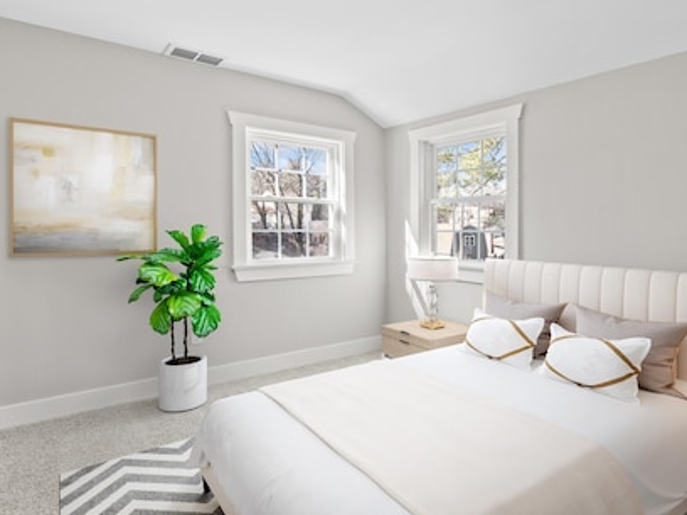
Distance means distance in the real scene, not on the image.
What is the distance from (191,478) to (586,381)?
2.11 m

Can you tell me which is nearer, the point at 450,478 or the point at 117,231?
the point at 450,478

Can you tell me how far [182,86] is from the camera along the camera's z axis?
12.5ft

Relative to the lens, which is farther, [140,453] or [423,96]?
[423,96]

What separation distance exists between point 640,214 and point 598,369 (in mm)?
1216

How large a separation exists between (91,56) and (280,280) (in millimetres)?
2180

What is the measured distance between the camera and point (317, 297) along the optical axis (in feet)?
14.9

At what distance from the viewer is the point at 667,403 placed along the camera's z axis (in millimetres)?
2043

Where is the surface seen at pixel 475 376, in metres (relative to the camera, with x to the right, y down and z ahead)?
(0.73, 0.65, 2.47)

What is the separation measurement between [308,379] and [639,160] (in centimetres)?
242

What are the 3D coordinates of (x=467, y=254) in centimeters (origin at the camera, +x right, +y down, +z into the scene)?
(115, -2, 421)

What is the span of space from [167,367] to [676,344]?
3.19 meters

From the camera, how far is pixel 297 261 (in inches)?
174

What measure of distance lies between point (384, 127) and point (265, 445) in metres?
3.78

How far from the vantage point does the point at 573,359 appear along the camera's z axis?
2.27 meters

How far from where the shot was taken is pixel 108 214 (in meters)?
3.53

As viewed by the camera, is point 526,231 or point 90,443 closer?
point 90,443

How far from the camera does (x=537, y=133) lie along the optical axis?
3401 mm

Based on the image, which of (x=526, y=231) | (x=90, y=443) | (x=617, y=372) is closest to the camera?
(x=617, y=372)

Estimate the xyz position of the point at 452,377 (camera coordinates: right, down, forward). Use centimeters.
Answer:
(60, 65, 247)

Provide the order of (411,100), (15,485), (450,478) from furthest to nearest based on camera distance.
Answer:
(411,100) > (15,485) > (450,478)

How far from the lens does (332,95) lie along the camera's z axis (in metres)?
4.58

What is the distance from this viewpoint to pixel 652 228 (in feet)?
8.98
